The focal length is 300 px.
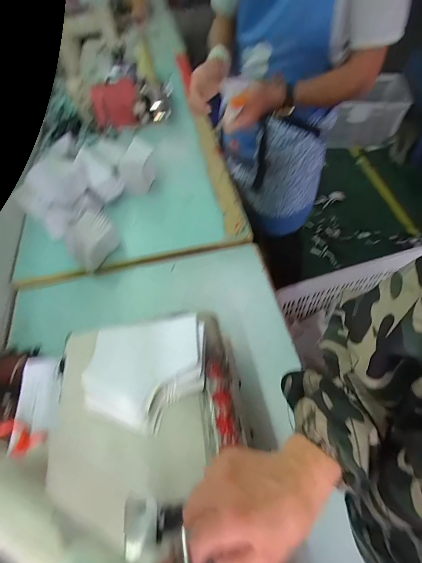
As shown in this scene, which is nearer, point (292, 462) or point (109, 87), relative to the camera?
point (292, 462)

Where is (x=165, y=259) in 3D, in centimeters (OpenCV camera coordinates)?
(-9.9, -4.8, 66.5)

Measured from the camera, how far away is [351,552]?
1.320ft

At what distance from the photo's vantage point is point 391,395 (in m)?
0.28

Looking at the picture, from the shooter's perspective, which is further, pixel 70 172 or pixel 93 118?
pixel 93 118

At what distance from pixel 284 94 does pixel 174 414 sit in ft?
2.05

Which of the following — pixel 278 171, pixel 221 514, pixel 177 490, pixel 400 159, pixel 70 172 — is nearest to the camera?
pixel 221 514

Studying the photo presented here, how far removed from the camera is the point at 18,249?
0.71 meters

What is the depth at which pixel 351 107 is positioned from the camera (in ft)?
7.04

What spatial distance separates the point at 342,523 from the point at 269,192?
77.8 centimetres

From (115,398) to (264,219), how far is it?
0.80 m

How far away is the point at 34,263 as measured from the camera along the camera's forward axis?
0.72 metres

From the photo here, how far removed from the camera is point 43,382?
0.49 m

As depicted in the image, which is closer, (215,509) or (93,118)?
(215,509)

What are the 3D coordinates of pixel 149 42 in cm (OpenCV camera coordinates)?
(-22.8, -88.5, 112.8)

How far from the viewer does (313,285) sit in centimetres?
114.4

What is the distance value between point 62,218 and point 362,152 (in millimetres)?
2510

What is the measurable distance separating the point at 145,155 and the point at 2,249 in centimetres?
39.8

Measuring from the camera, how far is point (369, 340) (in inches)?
11.77

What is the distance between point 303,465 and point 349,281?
104.5 cm

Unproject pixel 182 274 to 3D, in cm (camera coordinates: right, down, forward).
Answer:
(-6.1, -1.4, 65.1)

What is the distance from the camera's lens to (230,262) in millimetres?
650

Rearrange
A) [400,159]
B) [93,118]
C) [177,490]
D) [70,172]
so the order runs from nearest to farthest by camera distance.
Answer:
[177,490] < [70,172] < [93,118] < [400,159]
